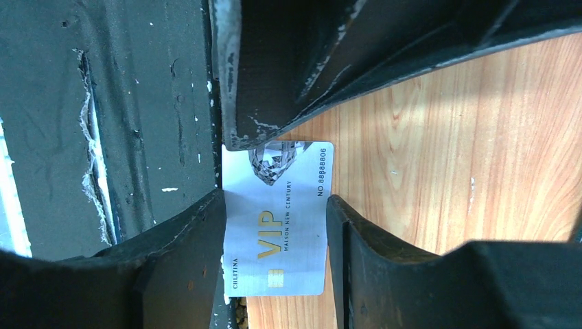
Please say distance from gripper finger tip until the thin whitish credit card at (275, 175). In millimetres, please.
It's 13 millimetres.
